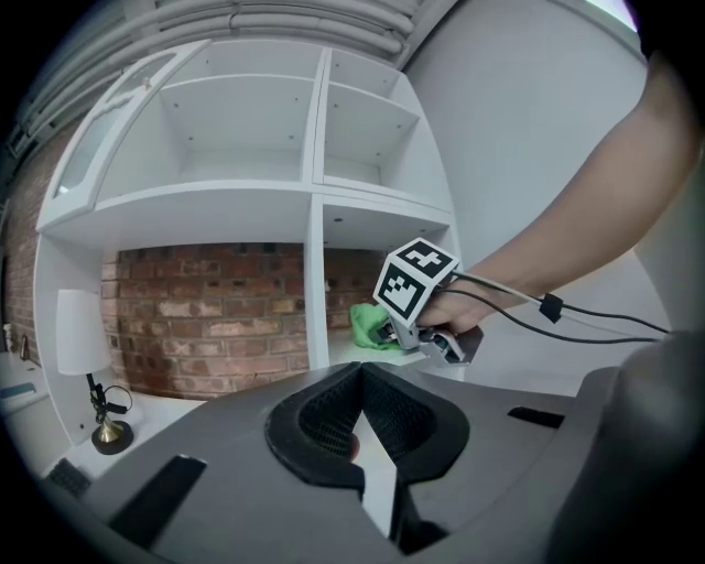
the spot at pixel (275, 278) depth estimate	47 cm
nearer item, the cloth located at (365, 323) vs the spot at pixel (201, 281)	The cloth located at (365, 323)
the spot at pixel (467, 263) or the spot at pixel (226, 204) farther away	The spot at pixel (467, 263)
camera range to the spot at pixel (408, 328)	19 cm
the spot at pixel (201, 281) ↔ the spot at pixel (466, 220) distance	71 cm
the spot at pixel (466, 220) range from camera	31 cm
depth reading for the spot at pixel (246, 214)	25 cm
dist the cloth located at (365, 323) to the spot at pixel (467, 263)	25 cm
